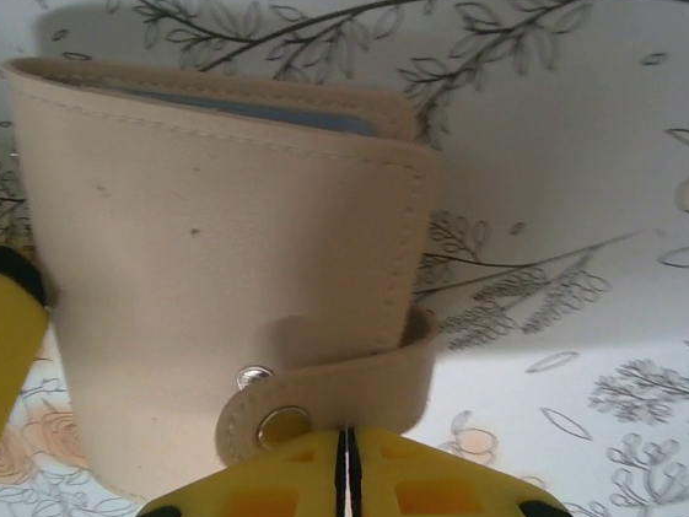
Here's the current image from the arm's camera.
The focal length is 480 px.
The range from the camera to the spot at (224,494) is 6.5 cm.
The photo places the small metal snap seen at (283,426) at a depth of 8.6 cm.
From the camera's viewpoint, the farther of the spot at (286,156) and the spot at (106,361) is the spot at (106,361).
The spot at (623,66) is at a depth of 7.7 cm.
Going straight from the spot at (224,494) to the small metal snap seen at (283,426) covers 2.1 cm.
